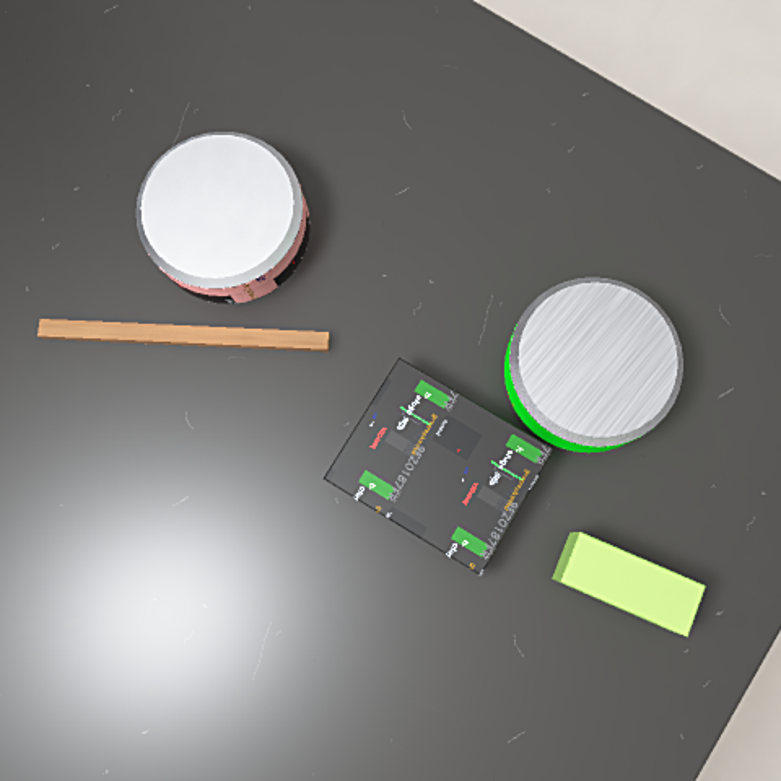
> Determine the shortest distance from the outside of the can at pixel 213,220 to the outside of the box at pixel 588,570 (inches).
7.8 inches
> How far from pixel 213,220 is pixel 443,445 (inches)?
6.3 inches
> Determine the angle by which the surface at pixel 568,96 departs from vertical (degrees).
90 deg
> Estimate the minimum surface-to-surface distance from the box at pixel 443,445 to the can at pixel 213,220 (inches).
3.0 inches
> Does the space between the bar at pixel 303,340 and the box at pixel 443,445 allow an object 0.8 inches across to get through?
yes
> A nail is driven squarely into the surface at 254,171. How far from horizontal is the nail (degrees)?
90 deg
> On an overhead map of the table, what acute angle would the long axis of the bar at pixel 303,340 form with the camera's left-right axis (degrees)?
3 deg
